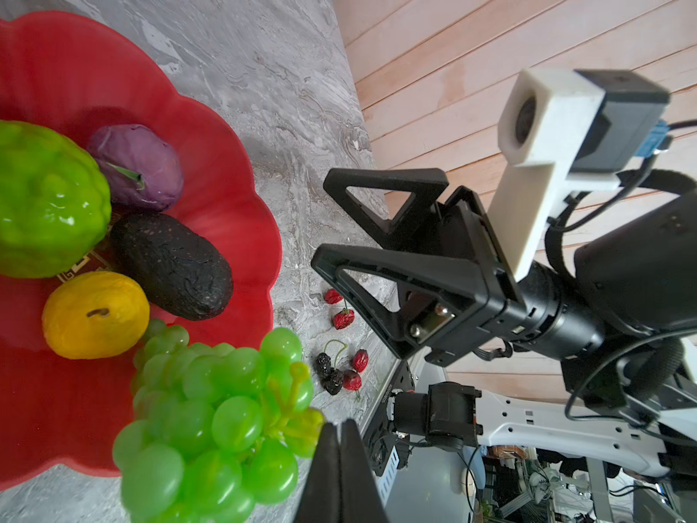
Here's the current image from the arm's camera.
What distance is the surface at <464, 396> from the camera at (centimeters)?
The depth is 44.5 centimeters.

What is the true 3D distance from the surface at <384, 364> to the surface at <15, 354> (centimeters)?
Around 46.6 centimeters, point to point.

Where along the depth axis is the surface at <120, 287>, counting from the camera (centimeters)?
16.9 centimeters or so.

Given 4 centimeters, is the surface at <360, 470> nearer the camera than that? Reply YES or NO.
NO

The surface at <42, 60> is it farther from camera than the surface at <384, 364>? Reply YES or NO.
NO

What is the true 3D distance from the surface at <120, 287> to the surface at <360, 470> (centimeters)?
Best guess: 17.3 centimeters.

So is the surface at <15, 354> further from the camera than 40 centimeters, would you say? Reply YES or NO.
NO

Quick one: depth of the surface at <129, 203> (centimeters)?
Depth: 19.2 centimeters.

